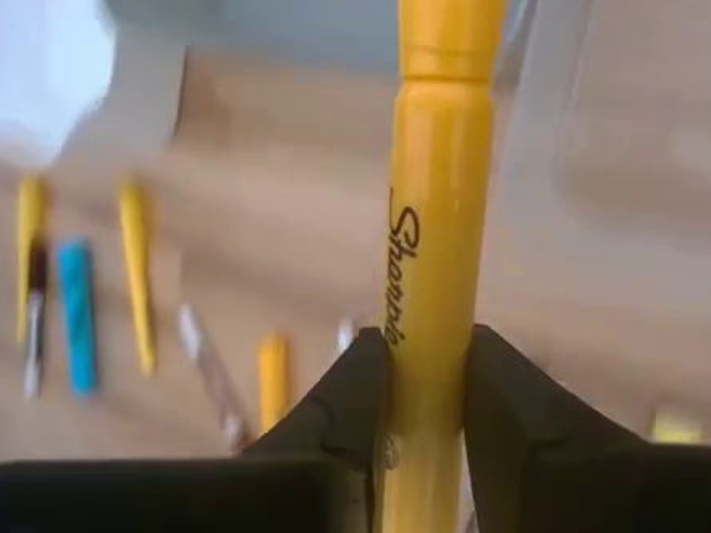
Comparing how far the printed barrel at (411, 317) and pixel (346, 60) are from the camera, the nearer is the printed barrel at (411, 317).
